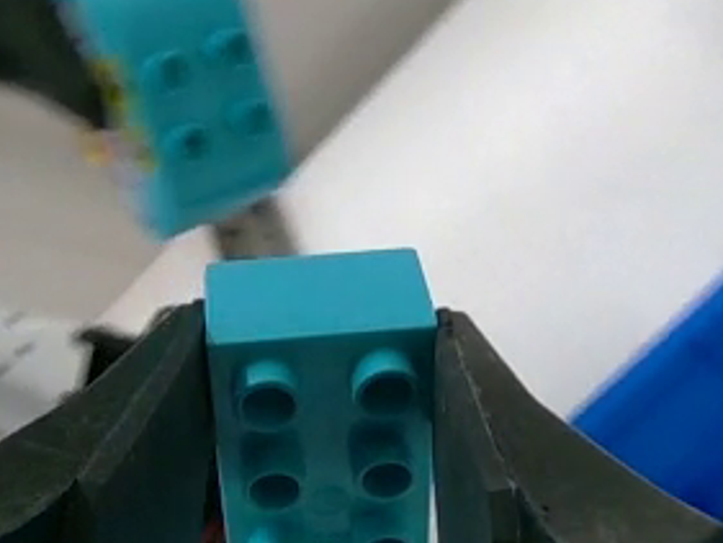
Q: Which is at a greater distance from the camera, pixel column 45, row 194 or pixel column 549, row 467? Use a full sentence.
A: Comparing how far pixel column 45, row 194 and pixel column 549, row 467 are from the camera, the farther is pixel column 45, row 194.
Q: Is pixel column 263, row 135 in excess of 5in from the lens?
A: yep
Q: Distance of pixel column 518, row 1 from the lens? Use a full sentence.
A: Along the camera's viewing axis, pixel column 518, row 1 is 29.5in out.
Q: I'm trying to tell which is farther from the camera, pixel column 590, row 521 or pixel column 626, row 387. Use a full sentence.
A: For pixel column 590, row 521 versus pixel column 626, row 387, the deeper object is pixel column 626, row 387.
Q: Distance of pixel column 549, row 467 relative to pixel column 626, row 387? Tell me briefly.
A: Straight-line distance, pixel column 626, row 387 to pixel column 549, row 467: 13.5in.
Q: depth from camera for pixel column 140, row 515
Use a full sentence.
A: Pixel column 140, row 515 lies at roughly 3.9in from the camera.
